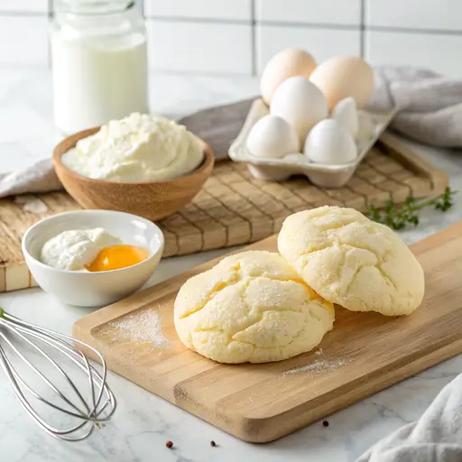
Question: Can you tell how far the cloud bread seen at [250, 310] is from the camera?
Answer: 946 mm

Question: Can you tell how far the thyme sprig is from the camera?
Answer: 1143 mm

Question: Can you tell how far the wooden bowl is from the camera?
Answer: 1087 mm

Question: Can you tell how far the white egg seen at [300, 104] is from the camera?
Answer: 1175 mm

